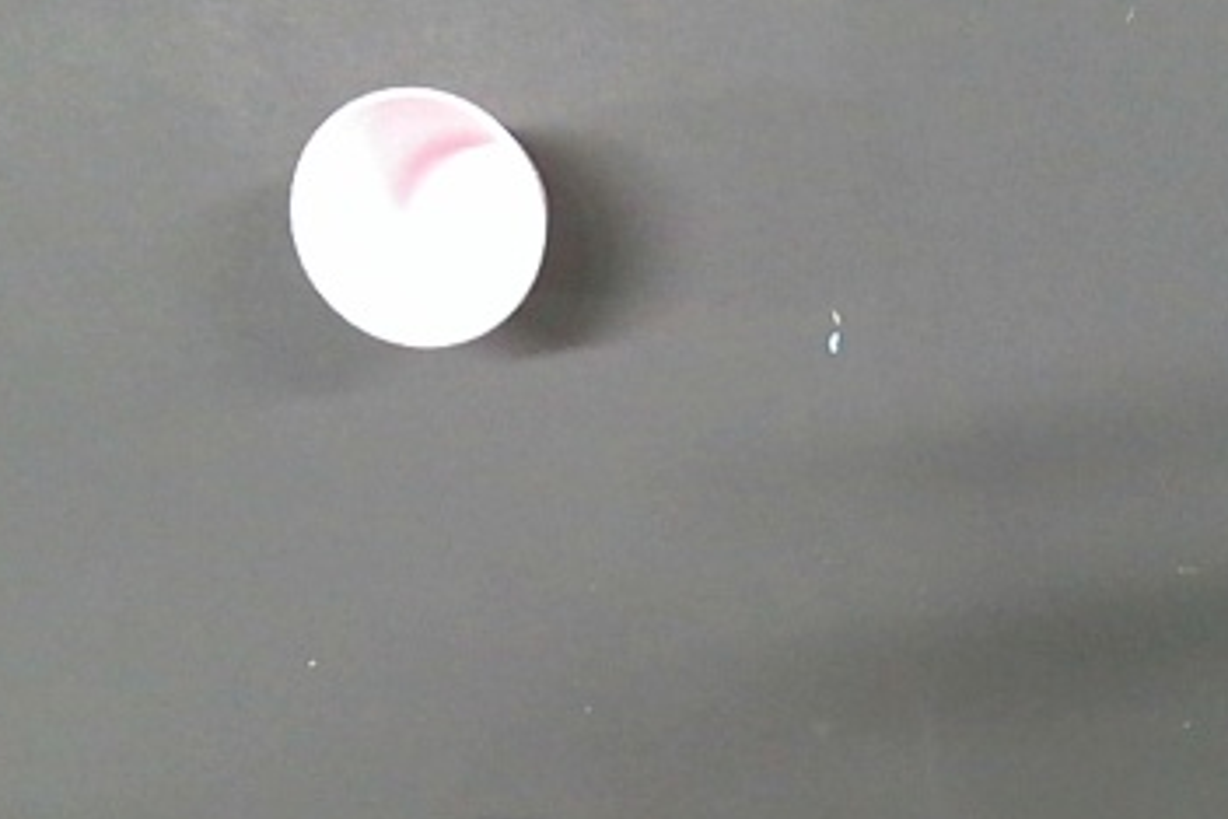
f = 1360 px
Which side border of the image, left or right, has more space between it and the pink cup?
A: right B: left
A
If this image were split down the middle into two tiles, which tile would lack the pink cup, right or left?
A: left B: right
B
